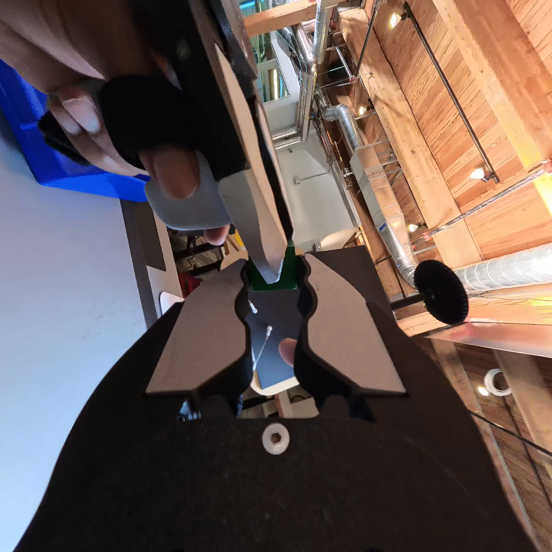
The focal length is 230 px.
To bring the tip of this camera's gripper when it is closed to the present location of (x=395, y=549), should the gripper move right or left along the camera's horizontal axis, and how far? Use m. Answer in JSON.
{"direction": "right", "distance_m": 0.019}

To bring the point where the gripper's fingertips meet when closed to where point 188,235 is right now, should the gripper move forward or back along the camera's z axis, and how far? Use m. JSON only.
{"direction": "forward", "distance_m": 2.262}

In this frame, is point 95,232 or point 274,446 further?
point 95,232

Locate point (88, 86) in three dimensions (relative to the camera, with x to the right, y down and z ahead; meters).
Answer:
(-0.075, -0.075, 0.092)

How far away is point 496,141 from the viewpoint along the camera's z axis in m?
2.28

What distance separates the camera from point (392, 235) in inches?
124.39

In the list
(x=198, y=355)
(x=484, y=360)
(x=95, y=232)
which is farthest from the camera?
(x=484, y=360)

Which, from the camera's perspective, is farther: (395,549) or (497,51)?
(497,51)

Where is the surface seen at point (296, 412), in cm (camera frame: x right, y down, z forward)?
(32.0, 211.8, 360.4)

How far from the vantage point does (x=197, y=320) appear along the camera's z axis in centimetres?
8.5

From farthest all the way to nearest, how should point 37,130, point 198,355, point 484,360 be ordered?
1. point 484,360
2. point 37,130
3. point 198,355

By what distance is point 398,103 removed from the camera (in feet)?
10.49

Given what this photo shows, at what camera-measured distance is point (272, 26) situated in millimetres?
3529

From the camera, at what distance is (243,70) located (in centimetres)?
11.3

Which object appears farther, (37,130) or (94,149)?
(37,130)

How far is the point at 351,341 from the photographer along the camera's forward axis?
76 mm

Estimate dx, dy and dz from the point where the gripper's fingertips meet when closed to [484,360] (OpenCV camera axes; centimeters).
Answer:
(295.1, 120.8, 313.6)

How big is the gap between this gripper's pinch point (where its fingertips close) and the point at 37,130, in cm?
35.8

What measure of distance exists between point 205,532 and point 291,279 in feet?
0.34

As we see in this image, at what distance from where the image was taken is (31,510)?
7.92 inches

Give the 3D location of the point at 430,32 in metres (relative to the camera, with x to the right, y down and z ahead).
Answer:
(1.740, -2.747, 2.608)

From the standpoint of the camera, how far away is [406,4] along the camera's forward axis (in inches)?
107.34

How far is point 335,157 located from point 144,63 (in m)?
5.12

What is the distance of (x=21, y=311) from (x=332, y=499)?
0.34 metres

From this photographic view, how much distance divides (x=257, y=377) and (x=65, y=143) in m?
0.49

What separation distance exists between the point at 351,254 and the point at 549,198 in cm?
207.5

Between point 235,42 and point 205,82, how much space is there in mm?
42
